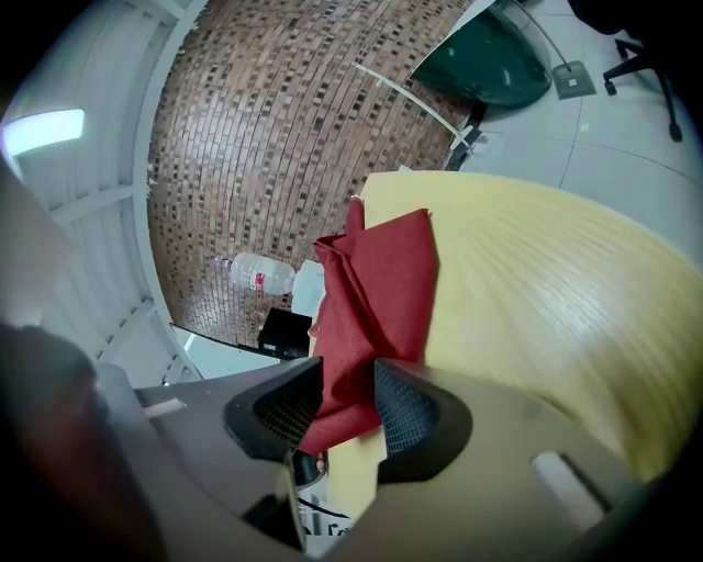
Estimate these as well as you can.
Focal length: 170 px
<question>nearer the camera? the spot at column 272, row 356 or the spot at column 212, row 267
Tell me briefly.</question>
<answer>The spot at column 272, row 356, I think.</answer>
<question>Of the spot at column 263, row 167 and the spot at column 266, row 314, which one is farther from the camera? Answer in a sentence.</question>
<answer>The spot at column 266, row 314 is the more distant one.</answer>
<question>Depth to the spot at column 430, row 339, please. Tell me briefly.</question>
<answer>0.113 meters from the camera.</answer>
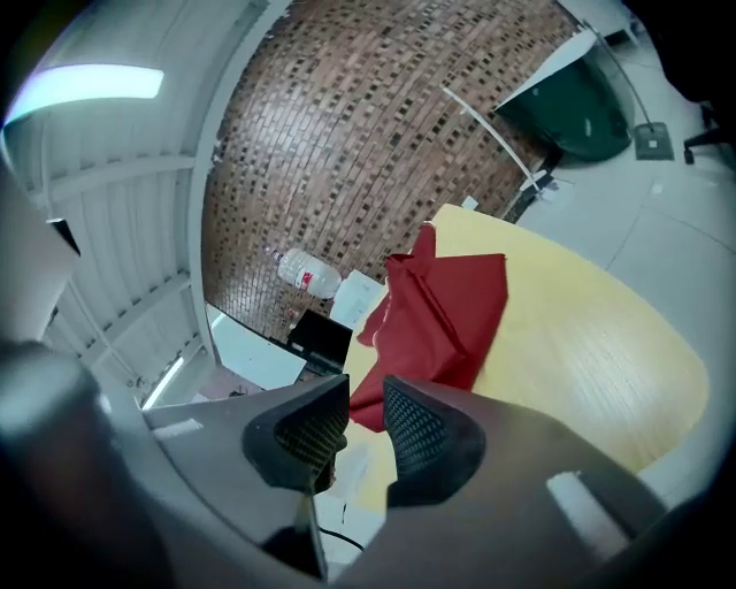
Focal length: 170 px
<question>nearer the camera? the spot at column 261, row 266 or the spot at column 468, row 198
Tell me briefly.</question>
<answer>The spot at column 468, row 198, I think.</answer>
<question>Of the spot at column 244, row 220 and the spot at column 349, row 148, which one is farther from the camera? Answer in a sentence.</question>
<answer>The spot at column 244, row 220 is the more distant one.</answer>
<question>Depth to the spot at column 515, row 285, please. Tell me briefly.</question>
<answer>0.157 meters from the camera.</answer>
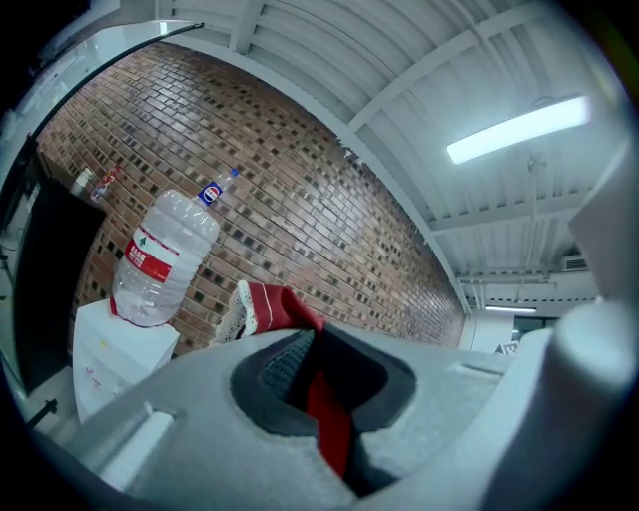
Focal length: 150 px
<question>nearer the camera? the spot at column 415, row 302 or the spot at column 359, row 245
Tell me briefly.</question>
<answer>The spot at column 359, row 245, I think.</answer>
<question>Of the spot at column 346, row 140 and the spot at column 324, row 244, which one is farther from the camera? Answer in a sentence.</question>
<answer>The spot at column 346, row 140 is the more distant one.</answer>
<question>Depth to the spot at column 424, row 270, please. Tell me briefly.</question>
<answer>1.617 meters from the camera.</answer>
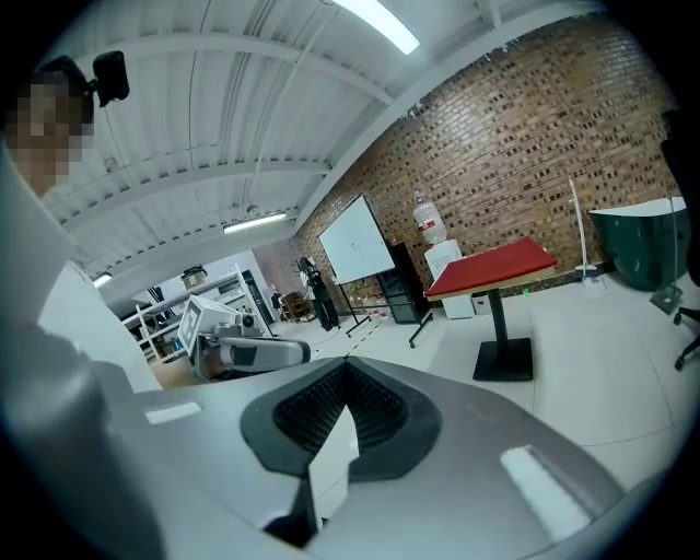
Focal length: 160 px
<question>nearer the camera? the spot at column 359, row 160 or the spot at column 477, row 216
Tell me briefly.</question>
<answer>The spot at column 477, row 216, I think.</answer>
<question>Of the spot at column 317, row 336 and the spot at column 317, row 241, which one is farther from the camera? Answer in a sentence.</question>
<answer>The spot at column 317, row 241 is the more distant one.</answer>
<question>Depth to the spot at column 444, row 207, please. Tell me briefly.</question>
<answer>1.673 meters from the camera.</answer>
